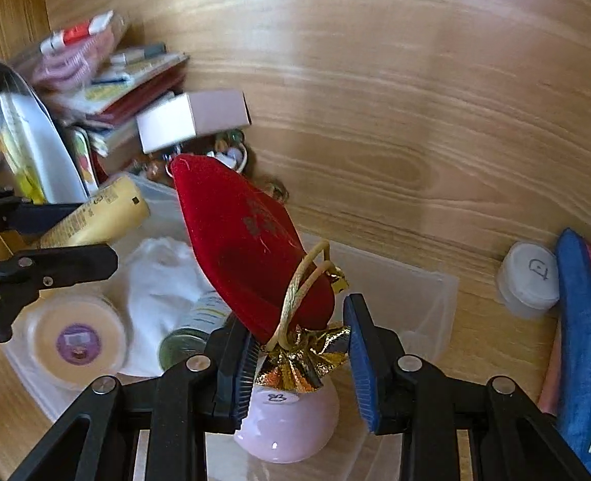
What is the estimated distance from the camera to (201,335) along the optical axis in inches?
5.48

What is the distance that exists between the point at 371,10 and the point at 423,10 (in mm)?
36

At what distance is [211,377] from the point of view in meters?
0.077

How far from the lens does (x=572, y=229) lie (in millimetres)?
193

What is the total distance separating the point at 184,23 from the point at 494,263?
365 mm

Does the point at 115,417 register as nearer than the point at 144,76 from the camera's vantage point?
Yes

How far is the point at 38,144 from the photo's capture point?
0.252 meters

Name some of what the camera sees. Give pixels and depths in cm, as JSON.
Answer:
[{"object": "bin", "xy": [428, 296], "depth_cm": 16.1}, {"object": "round cream tin", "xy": [75, 341], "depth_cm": 14.8}, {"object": "white jar", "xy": [531, 280], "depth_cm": 20.2}, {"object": "red velvet pouch", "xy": [249, 255], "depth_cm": 10.1}, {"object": "pink round jar", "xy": [290, 423], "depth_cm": 13.4}, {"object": "white cloth", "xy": [162, 290], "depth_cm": 18.5}]

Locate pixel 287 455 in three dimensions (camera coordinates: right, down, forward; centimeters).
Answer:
(-0.5, 10.8, 13.2)

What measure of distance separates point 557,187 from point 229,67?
299mm

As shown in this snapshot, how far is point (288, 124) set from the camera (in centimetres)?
26.5

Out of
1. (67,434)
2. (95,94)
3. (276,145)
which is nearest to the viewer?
(67,434)

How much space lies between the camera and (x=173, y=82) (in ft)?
0.862

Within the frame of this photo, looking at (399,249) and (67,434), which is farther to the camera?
(399,249)

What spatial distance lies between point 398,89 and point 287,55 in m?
0.092

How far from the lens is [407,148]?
232 millimetres

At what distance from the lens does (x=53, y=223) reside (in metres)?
0.149

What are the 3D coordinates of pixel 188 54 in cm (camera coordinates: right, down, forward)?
(-10.4, -17.7, 25.3)
